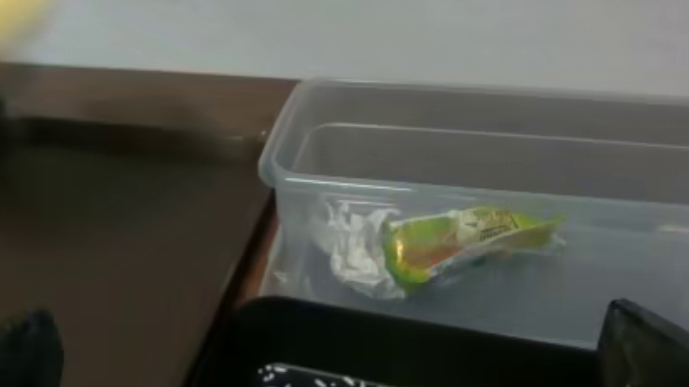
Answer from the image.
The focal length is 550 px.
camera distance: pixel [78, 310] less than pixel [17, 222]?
yes

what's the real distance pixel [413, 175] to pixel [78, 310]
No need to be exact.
about 0.23 meters

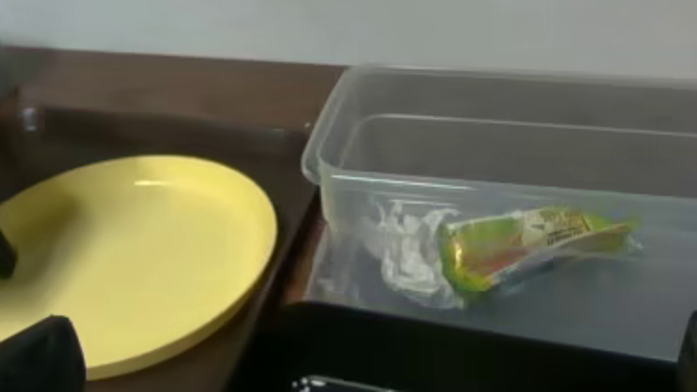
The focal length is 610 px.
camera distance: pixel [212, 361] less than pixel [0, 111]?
yes

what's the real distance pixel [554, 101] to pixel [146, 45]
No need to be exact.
about 0.46 meters

